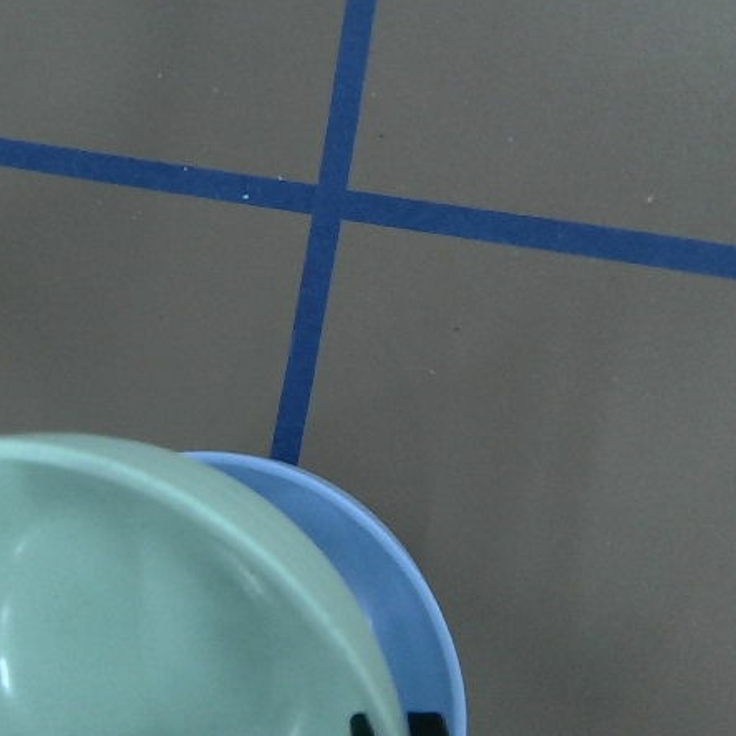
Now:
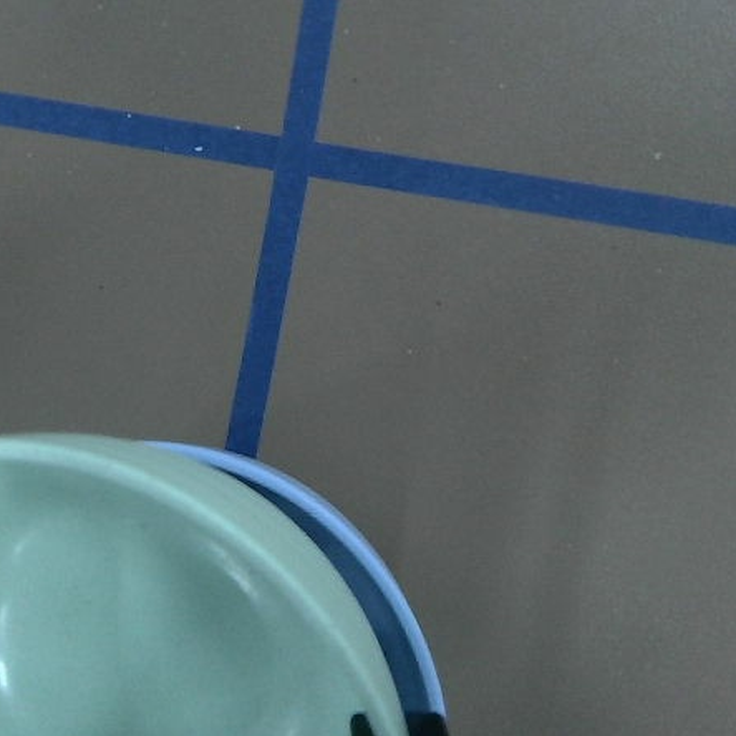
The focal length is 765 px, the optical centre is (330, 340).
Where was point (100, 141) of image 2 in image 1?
[160, 191]
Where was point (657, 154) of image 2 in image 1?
[649, 198]
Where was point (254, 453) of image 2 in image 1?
[296, 461]
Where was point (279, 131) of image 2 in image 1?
[315, 181]
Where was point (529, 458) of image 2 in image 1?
[539, 466]
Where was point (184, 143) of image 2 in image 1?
[233, 192]
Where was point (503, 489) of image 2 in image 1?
[516, 494]
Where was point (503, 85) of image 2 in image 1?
[511, 138]
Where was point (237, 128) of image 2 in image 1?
[279, 178]
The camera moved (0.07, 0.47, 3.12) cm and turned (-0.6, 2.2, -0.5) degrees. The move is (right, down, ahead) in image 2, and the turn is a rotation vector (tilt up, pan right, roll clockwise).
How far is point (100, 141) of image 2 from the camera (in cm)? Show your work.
Same point in image 1: (160, 191)
Lens distortion: small
Corrected for the turn = (160, 191) rotated by (0.6, -2.2, 0.5) degrees = (130, 180)
Shift in y = 180 - 141 = 39 px
Pixels from centre = 180 - 340 = -160 px
Depth = (focal length * move down - pixels from centre * move ahead) / shift = (765 * 0.47 - (-160) * 3.12) / 39 = (359.55 - (-499.2)) / 39 = 858.75 / 39 = 22.0 cm
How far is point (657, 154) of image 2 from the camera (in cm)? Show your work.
Same point in image 1: (649, 198)
Lens distortion: small
Corrected for the turn = (649, 198) rotated by (0.6, -2.2, 0.5) degrees = (617, 195)
Shift in y = 195 - 154 = 41 px
Pixels from centre = 195 - 340 = -145 px
Depth = (focal length * move down - pixels from centre * move ahead) / shift = (765 * 0.47 - (-145) * 3.12) / 41 = (359.55 - (-452.4)) / 41 = 811.95 / 41 = 19.8 cm
